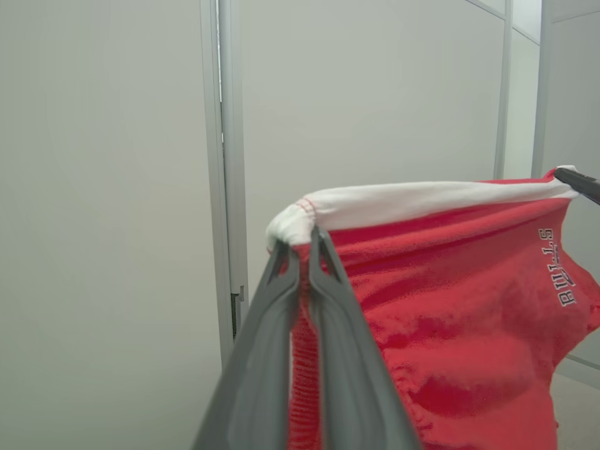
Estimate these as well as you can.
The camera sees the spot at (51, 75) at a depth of 39.5 centimeters.
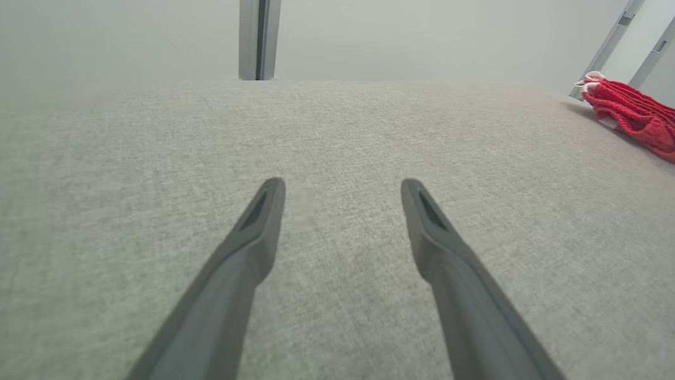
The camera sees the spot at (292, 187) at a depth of 14.8 centimeters.
